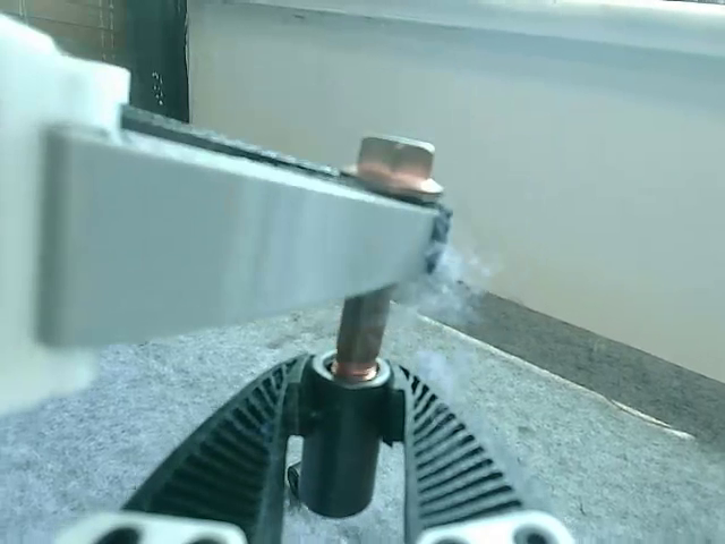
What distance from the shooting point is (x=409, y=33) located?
0.51 metres

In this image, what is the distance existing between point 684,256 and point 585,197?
0.09m

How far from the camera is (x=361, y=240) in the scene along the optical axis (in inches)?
3.07

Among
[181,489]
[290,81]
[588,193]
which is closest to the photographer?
[181,489]

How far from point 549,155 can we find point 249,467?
432 mm

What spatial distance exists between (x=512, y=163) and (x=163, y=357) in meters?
0.34

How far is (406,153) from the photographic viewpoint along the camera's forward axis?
9.7cm

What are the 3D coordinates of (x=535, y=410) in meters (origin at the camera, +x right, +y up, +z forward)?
(0.111, -0.096, 0.357)

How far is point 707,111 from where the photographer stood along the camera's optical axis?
379 millimetres

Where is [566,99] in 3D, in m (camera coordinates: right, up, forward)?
(0.163, 0.148, 0.436)

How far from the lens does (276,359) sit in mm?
371

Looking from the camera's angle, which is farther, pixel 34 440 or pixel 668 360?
pixel 668 360

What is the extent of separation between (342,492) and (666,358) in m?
0.41

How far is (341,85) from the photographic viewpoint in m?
0.57

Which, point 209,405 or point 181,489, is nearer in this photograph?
point 181,489

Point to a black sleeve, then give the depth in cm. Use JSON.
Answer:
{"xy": [341, 445], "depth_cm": 11.1}

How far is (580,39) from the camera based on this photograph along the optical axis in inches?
16.15

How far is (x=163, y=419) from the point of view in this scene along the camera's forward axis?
306mm
